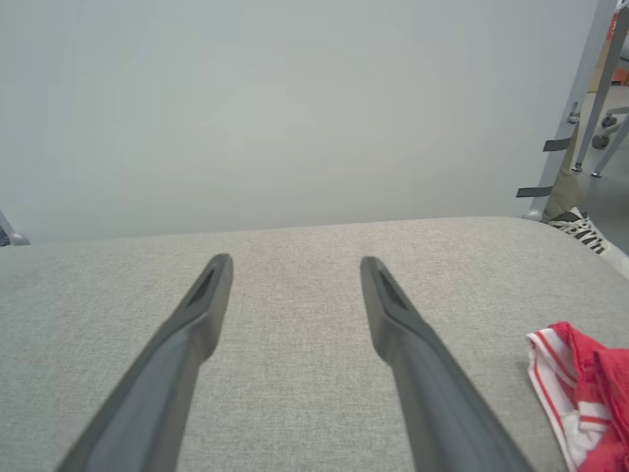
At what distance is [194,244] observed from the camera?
42.2cm

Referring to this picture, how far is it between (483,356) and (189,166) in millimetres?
570

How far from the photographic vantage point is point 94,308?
314 mm

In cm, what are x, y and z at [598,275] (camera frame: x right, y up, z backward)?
(30.0, -4.1, -35.8)

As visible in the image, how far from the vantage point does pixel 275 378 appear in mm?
247

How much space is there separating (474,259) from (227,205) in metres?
0.477

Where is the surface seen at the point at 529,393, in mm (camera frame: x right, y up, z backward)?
(153, -112, -238)

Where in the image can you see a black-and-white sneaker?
(593, 238)

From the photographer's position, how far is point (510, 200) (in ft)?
2.214

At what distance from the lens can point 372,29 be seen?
1.629 ft

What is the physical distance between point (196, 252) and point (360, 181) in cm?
36.3

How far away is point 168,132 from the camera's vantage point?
0.580 m

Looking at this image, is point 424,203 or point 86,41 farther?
point 424,203

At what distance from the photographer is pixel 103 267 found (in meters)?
0.378

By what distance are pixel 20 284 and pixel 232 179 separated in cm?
38.3

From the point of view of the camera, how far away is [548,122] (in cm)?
58.4

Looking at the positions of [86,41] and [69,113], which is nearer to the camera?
[86,41]

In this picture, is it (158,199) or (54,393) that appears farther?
(158,199)
